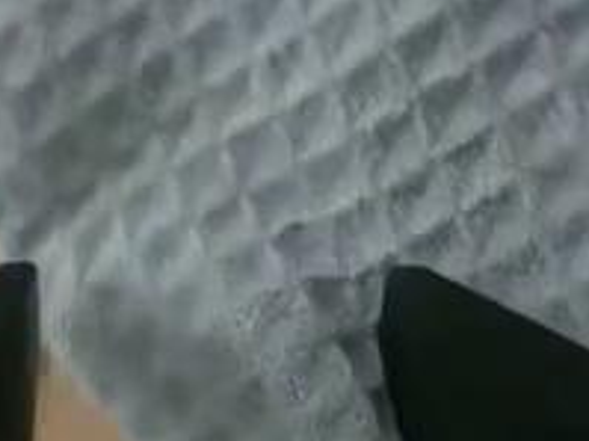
the surface at 291,179 vs the surface at 483,359 nearer camera: the surface at 483,359
the surface at 238,270 camera depth: 12.6 cm
true distance the surface at 563,34 to the surface at 238,270: 4.8 cm
distance from the surface at 291,179 to the surface at 253,184: 0.5 cm
depth to the surface at 51,238: 12.9 cm
point-to-point distance the surface at 51,238–the surface at 483,359: 6.6 cm
distance from camera to the surface at 563,34: 11.4 cm
